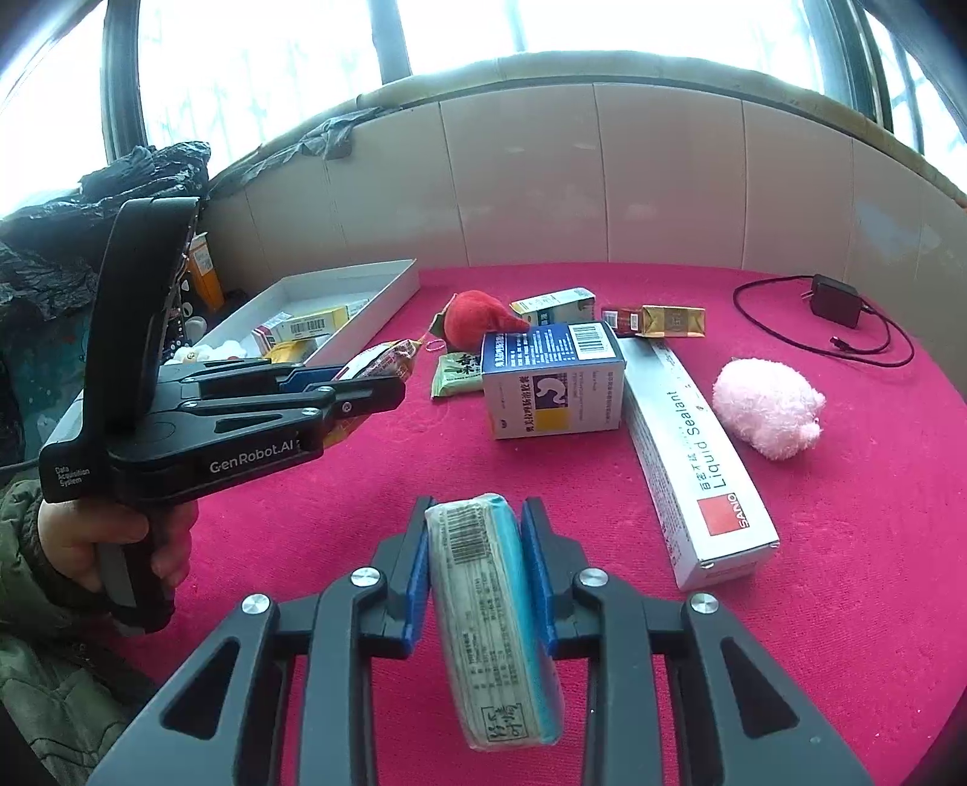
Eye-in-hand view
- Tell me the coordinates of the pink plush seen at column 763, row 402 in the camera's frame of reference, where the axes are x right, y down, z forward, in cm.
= (16.0, -0.4, 16.4)
